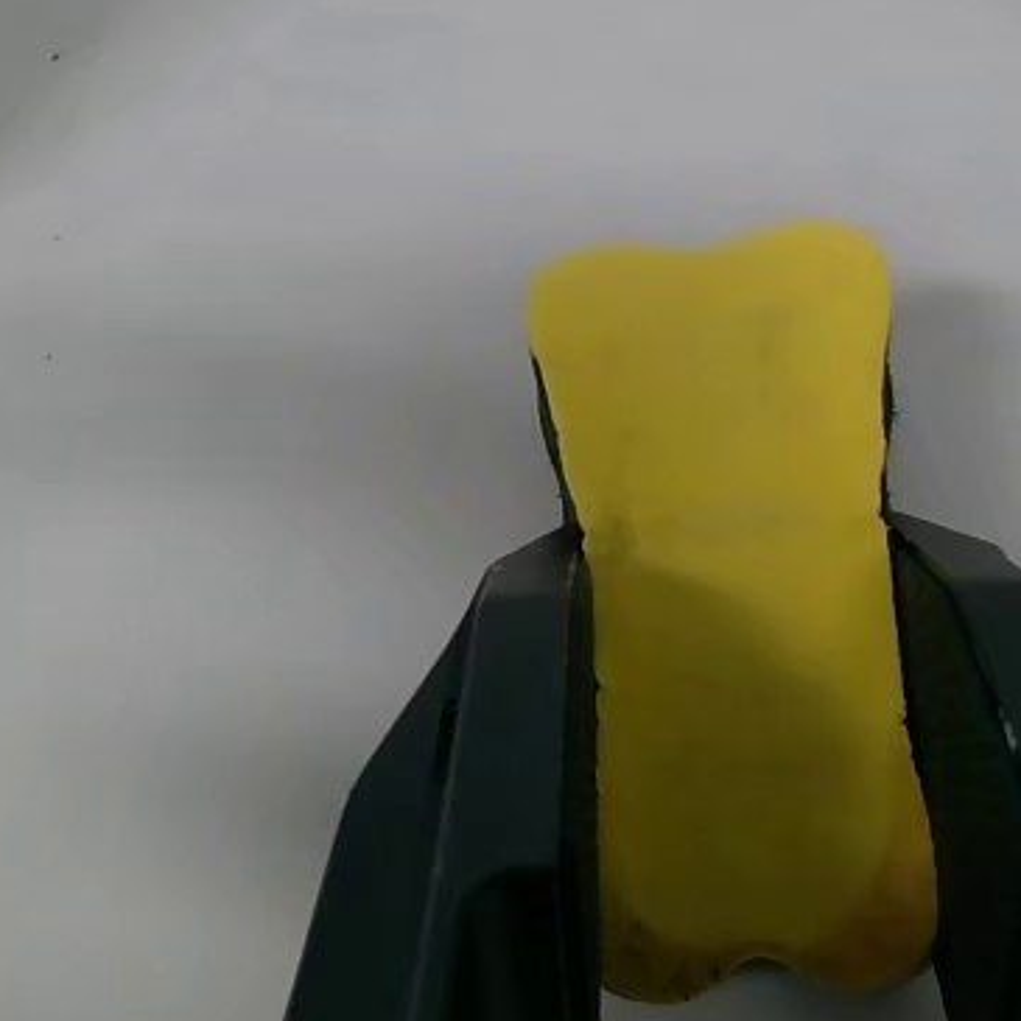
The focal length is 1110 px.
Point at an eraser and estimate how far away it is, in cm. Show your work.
Location: (731, 605)
Edges: (704, 247), (761, 958)
Size in pixels = √((761 - 704)² + (958 - 247)²) = 713 px
True size ≈ 6.2 cm
Depth = focal length × true size / size in pixels = 1110 × 6.2 / 713 = 9.7 cm
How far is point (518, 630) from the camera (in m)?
0.079
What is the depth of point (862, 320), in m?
0.102
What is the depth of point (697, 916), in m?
0.082
